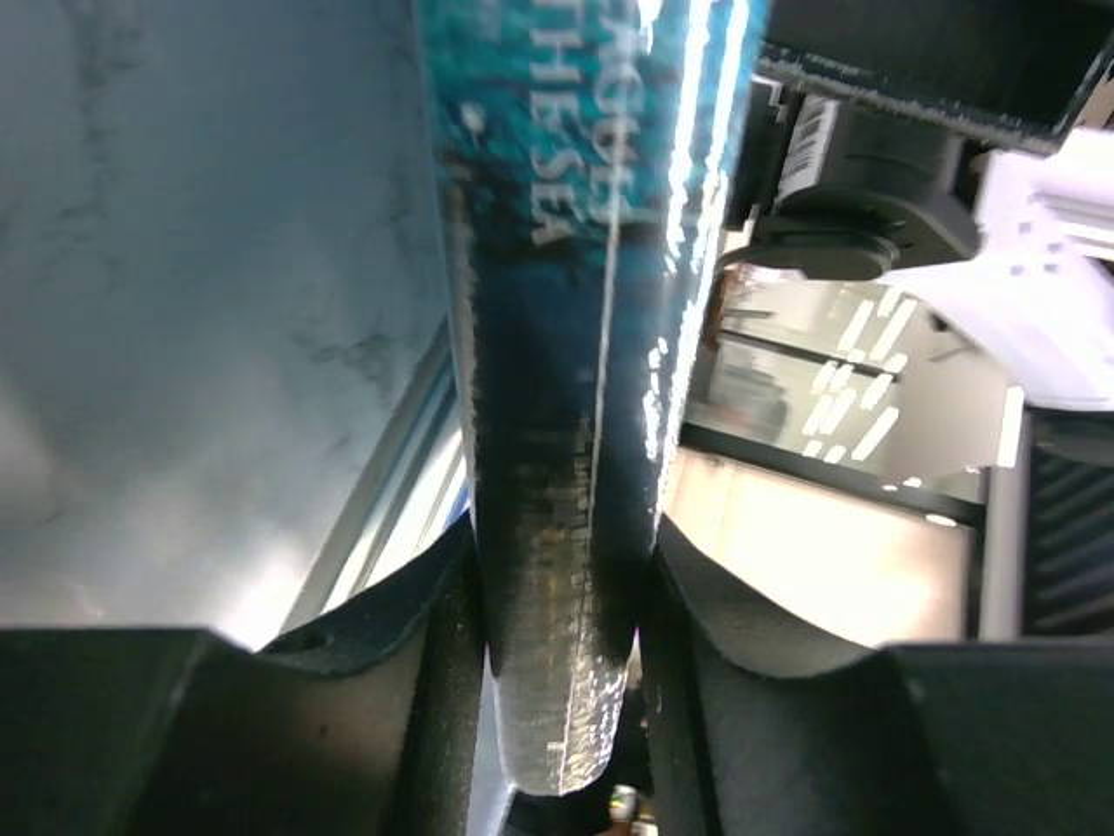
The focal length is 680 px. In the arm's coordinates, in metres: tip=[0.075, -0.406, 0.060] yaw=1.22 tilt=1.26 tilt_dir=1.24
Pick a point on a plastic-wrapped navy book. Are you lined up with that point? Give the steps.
Plastic-wrapped navy book: at (585, 117)
Going straight down, the gripper lands at: (338, 447)
Offset right in the image ≈ -0.030 m (as if seen from straight overhead; perspective puts the point's pixel right of the landing spot)
Offset up in the image ≈ 0.101 m
Image right, in the arm's axes = (cos(yaw), sin(yaw)) = (cos(1.22), sin(1.22)) = (0.344, 0.939)
Image up, in the arm's axes = (-sin(yaw), cos(yaw)) = (-0.939, 0.344)
Move = offset right × image right + offset up × image up = -0.030 × (0.344, 0.939) + 0.101 × (-0.939, 0.344) = (-0.105, 0.007) m
New position = tip + move = (0.075, -0.406) + (-0.105, 0.007) = (-0.030, -0.399) m
Distance to move = √((-0.105)² + 0.007²) = 0.105 m
Lined up (within 0.02 m)? 0.105 ≥ 0.02, so no
